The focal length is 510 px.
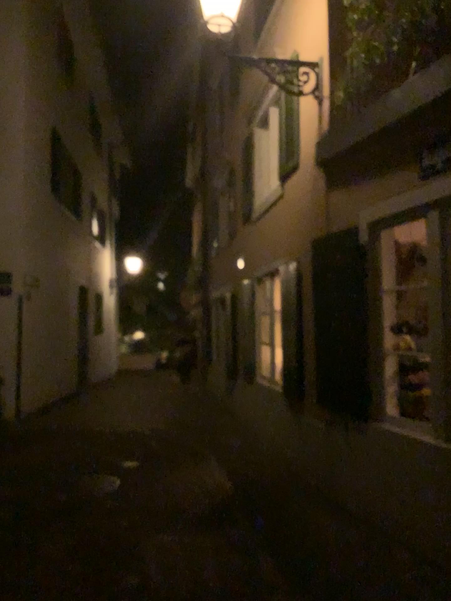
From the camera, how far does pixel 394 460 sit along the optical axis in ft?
11.7

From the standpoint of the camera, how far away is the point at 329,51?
4.59 metres

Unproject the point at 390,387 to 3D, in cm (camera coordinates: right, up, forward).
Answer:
(127, -72, 393)

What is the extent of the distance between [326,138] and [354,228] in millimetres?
854

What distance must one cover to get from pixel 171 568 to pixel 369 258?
2.62 meters

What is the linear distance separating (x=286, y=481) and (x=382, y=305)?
2093mm

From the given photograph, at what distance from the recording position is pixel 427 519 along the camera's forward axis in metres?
3.25

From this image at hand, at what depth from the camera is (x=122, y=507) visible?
14.9ft

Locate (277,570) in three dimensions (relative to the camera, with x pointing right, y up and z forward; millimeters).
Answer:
(338, -1780, 3285)

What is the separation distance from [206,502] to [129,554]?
116cm

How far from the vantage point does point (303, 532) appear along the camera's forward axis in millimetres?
3820

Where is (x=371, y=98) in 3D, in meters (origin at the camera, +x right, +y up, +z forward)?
(1.09, 1.46, 3.81)

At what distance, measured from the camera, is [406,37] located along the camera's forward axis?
321 cm

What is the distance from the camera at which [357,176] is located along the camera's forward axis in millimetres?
4086

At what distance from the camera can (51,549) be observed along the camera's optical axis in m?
3.68

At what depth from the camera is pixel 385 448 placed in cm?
368
